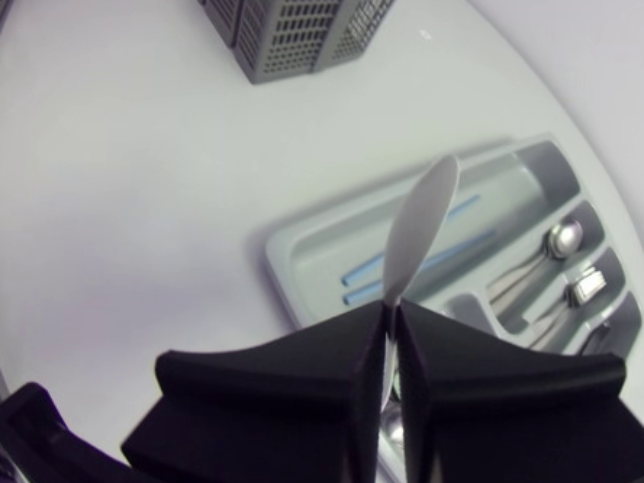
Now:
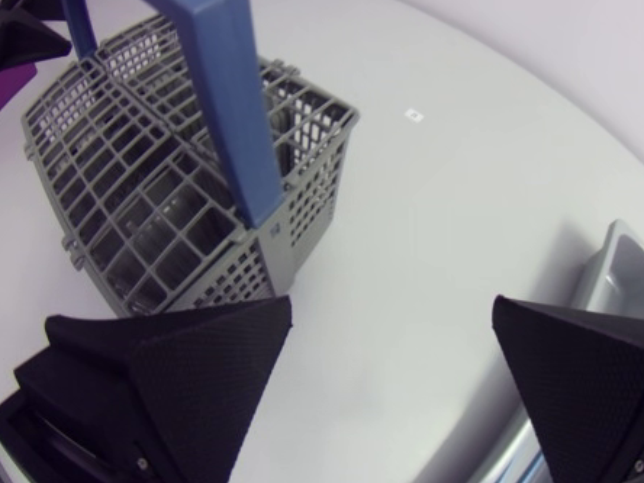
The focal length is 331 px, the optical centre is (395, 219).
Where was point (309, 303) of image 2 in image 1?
[315, 73]
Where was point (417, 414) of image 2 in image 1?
[352, 158]
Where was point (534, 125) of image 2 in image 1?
[513, 85]
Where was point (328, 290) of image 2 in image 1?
[330, 73]
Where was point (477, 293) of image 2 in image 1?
[426, 125]
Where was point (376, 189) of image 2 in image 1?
[383, 51]
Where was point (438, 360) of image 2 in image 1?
[383, 139]
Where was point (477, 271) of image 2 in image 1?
[431, 116]
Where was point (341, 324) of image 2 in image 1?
[329, 90]
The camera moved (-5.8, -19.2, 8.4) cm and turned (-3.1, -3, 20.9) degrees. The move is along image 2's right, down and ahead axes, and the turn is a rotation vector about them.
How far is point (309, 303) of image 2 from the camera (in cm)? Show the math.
Same point in image 1: (315, 73)
Lens distortion: too large to triangulate
Depth ≈ 22.6 cm
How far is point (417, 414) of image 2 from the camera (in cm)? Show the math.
Same point in image 1: (352, 158)
Lens distortion: too large to triangulate
Depth ≈ 20.4 cm
